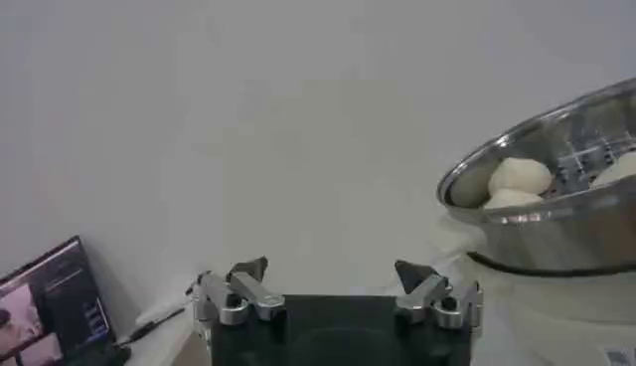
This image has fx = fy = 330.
the laptop screen seen at (50, 303) camera range:
770 millimeters
camera range to the spot at pixel (547, 77):
636 millimeters
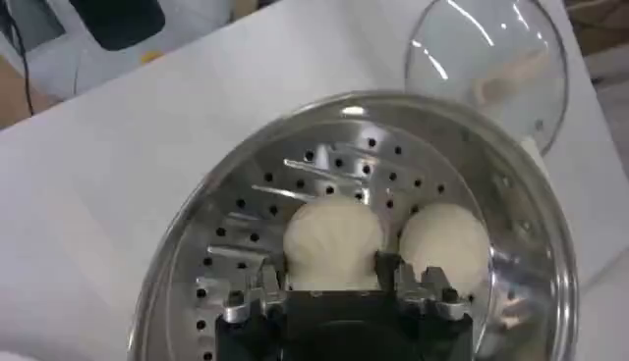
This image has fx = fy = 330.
the spot at pixel (530, 45) camera range:
501 millimeters
camera range to the bao seen at (332, 240):
184 millimeters
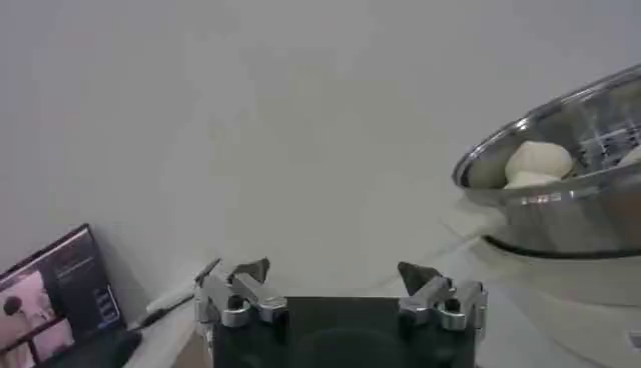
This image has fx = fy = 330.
the baozi seen at (538, 161) camera range:
429 millimeters
camera range to the spot at pixel (148, 205):
772 millimeters
